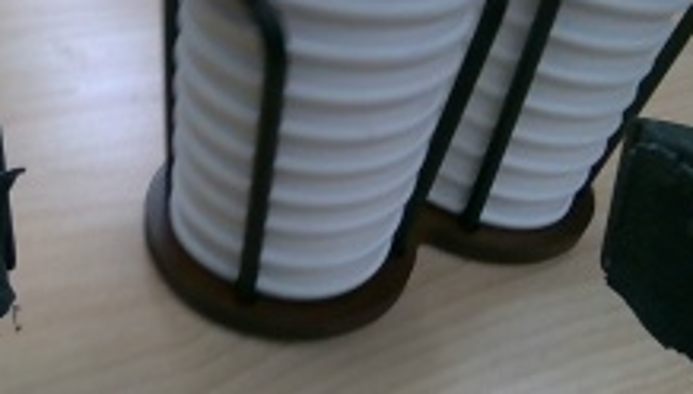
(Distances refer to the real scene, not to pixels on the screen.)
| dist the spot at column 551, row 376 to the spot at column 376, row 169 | 11 centimetres |
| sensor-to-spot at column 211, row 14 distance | 18 centimetres |
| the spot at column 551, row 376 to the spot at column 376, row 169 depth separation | 5 centimetres |
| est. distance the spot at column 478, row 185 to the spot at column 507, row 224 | 3 centimetres |
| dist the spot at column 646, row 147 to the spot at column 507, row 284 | 20 centimetres |
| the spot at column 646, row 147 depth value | 9 centimetres |
